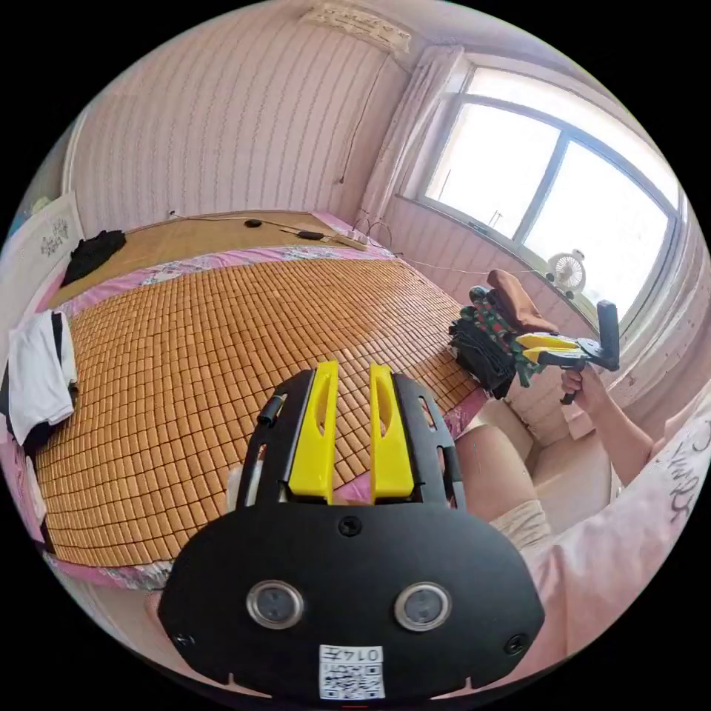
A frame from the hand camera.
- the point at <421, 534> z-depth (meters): 0.043
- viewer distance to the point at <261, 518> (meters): 0.045
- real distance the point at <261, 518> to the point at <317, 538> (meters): 0.017
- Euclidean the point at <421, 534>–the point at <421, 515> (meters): 0.006
